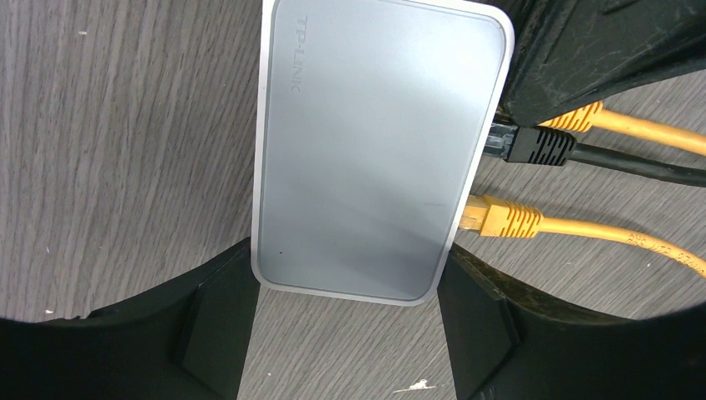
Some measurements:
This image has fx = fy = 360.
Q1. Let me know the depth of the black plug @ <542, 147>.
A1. 4.8 inches

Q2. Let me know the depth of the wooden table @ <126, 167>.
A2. 5.3 inches

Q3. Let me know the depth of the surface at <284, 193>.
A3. 4.6 inches

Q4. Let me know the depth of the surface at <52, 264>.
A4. 6.0 inches

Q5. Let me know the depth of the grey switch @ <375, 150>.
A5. 4.3 inches

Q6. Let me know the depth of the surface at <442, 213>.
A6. 4.7 inches

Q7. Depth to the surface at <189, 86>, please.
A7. 4.8 inches

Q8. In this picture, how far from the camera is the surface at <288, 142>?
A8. 4.3 inches

